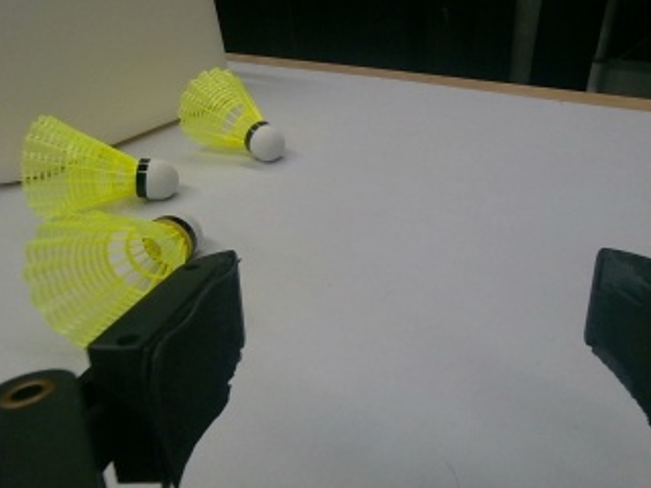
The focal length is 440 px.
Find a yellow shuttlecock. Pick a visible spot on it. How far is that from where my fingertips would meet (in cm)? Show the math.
Where the fingertips would meet: pixel (412, 269), depth ≈ 11.2 cm
Yellow shuttlecock: pixel (224, 123), depth ≈ 33.8 cm
Ahead = object depth - fingertip depth = 33.8 - 11.2 = 22.6 cm
Right of the fingertips ≈ -12.6 cm
Down from the fingertips ≈ -9.9 cm
Distance = √(ahead² + right² + down²) = √(22.6² + (-12.6)² + (-9.9)²) = 27.7 cm
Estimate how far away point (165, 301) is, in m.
0.07
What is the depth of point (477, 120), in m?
0.39
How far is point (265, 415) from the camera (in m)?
0.16
